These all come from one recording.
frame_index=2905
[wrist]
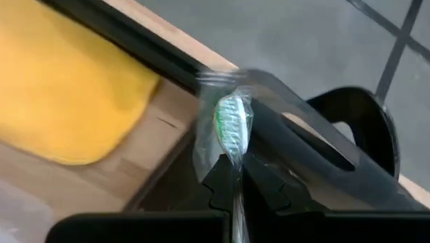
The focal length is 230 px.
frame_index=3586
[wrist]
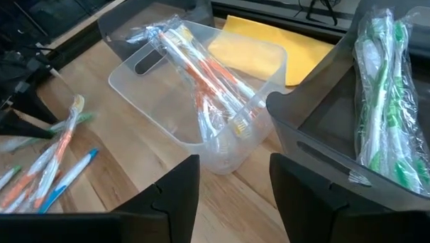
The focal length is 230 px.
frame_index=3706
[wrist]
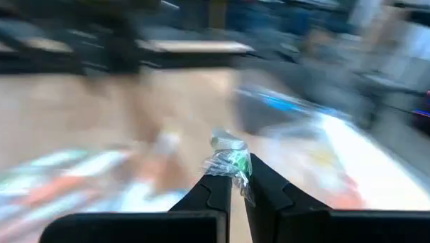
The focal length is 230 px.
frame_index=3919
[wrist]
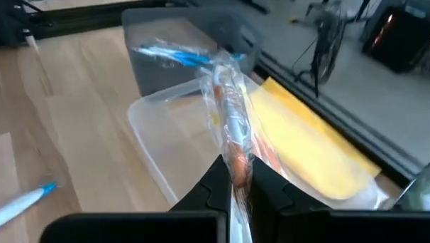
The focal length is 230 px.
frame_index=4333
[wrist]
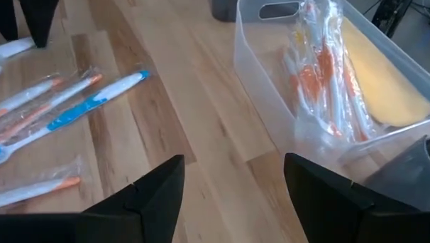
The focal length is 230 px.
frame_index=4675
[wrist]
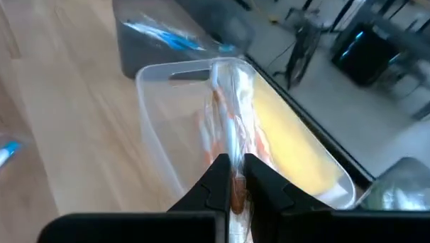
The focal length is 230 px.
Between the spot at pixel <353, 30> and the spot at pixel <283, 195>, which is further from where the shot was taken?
Probably the spot at pixel <353, 30>.

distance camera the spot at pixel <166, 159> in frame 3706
It's about 12.4 inches away.

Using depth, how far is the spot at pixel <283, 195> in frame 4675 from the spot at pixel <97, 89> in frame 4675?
It's about 11.4 inches.

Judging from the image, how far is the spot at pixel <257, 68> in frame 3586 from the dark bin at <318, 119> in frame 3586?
Somewhere around 4.1 inches.

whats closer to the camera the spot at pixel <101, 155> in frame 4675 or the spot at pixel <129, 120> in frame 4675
That would be the spot at pixel <101, 155> in frame 4675.

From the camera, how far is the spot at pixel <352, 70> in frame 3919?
Roughly 87.5 inches from the viewpoint.

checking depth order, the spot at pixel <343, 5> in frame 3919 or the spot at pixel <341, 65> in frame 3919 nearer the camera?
The closer one is the spot at pixel <341, 65> in frame 3919.

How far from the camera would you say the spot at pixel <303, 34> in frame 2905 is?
That's 47.6 inches.

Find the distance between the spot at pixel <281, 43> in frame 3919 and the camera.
The camera is 94.3 inches from the spot at pixel <281, 43> in frame 3919.

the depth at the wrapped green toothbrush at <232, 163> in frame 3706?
That's 3.6 inches.

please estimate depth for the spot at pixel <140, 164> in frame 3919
Looks like 10.4 inches.

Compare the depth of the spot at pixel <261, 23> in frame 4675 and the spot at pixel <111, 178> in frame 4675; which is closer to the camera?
The spot at pixel <111, 178> in frame 4675, by the look of it.

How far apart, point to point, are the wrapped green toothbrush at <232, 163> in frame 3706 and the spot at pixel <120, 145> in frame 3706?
About 10.7 inches.

